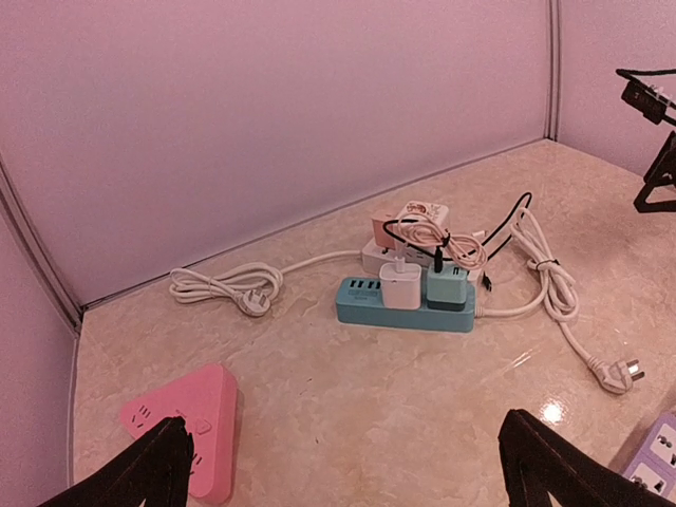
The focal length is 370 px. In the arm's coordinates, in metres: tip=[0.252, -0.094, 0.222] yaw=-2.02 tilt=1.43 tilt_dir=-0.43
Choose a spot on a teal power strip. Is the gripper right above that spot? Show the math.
Teal power strip: pixel (360, 295)
Spot straight below the gripper: below the picture
Error right in the picture: about 0.000 m
Error up in the picture: about 0.274 m
Picture right, in the arm's axes = (cos(yaw), sin(yaw)) = (cos(-2.02), sin(-2.02)) = (-0.434, -0.901)
Picture up, in the arm's axes = (-sin(yaw), cos(yaw)) = (0.901, -0.434)
Move = error right * picture right + error up * picture up = 0.000 * (-0.434, -0.901) + 0.274 * (0.901, -0.434) = (0.247, -0.119) m
Target = tip + move = (0.252, -0.094) + (0.247, -0.119) = (0.499, -0.213) m
Length of the move = sqrt(0.247^2 + (-0.119)^2) = 0.274 m
Lined up (within 0.02 m)? 0.274 >= 0.02, so no
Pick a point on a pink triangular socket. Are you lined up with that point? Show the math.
Pink triangular socket: pixel (203, 396)
Spot straight below the gripper: below the picture
Error right in the picture: about -0.154 m
Error up in the picture: about 0.139 m
Picture right, in the arm's axes = (cos(yaw), sin(yaw)) = (cos(-2.02), sin(-2.02)) = (-0.434, -0.901)
Picture up, in the arm's axes = (-sin(yaw), cos(yaw)) = (0.901, -0.434)
Move = error right * picture right + error up * picture up = -0.154 * (-0.434, -0.901) + 0.139 * (0.901, -0.434) = (0.192, 0.078) m
Target = tip + move = (0.252, -0.094) + (0.192, 0.078) = (0.444, -0.016) m
Length of the move = sqrt(0.192^2 + 0.078^2) = 0.207 m
Lined up (within 0.02 m)? 0.207 >= 0.02, so no
